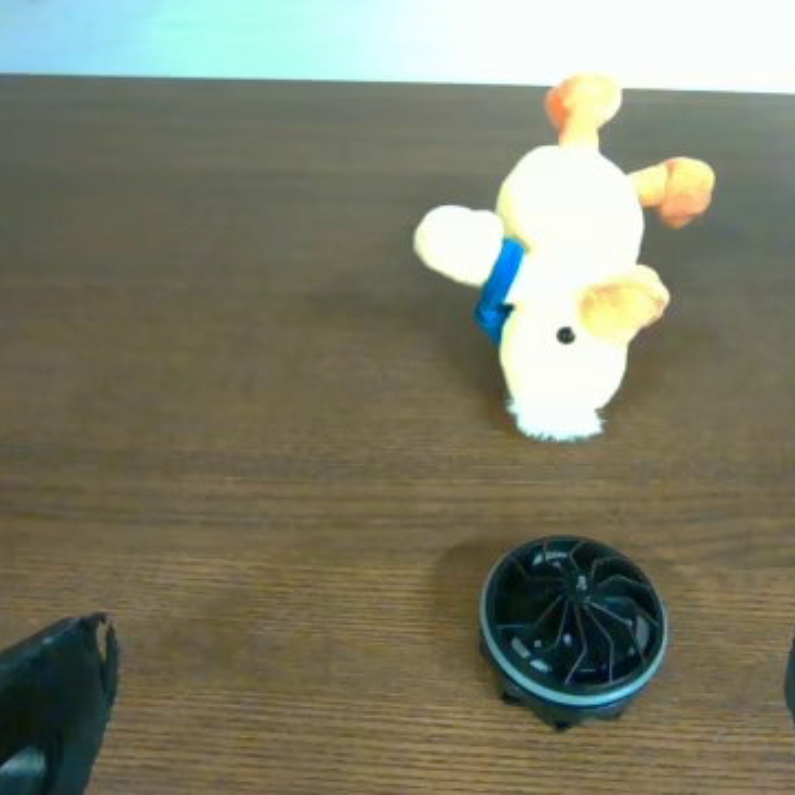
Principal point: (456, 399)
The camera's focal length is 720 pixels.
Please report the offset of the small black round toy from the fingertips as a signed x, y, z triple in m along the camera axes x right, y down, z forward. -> (0.032, 0.028, 0.101)
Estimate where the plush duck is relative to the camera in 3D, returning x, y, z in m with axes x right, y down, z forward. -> (0.041, -0.045, 0.270)
